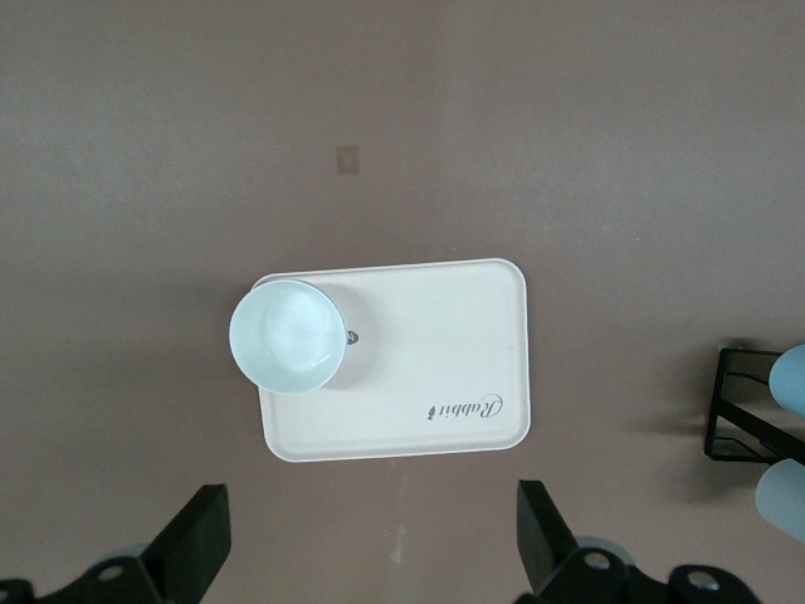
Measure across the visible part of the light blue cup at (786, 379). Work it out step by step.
Physical size ≈ 5.6 cm
Opposite edges: (786, 351), (786, 408)
Apparent size = 408 - 351 = 57 px
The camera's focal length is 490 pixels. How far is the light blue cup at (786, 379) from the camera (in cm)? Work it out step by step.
Depth = focal length * physical size / apparent size = 490 * 5.6 / 57 = 48.1 cm
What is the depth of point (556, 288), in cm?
54.3
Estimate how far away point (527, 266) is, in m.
0.539
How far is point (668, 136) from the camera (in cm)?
51.6
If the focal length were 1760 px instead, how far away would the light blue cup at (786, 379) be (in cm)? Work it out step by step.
Depth = focal length * physical size / apparent size = 1760 * 5.6 / 57 = 172.9 cm
